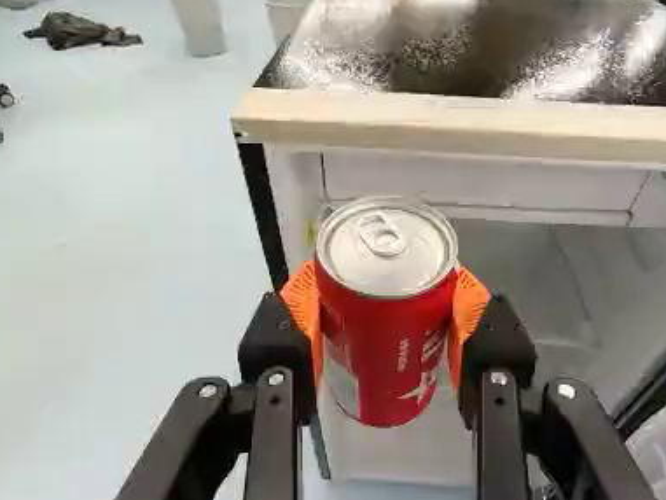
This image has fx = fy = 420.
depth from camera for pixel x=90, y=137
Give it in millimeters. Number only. 1873
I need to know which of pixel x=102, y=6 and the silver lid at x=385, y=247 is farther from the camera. pixel x=102, y=6
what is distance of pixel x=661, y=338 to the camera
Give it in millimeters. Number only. 412
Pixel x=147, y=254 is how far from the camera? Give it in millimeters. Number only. 1357
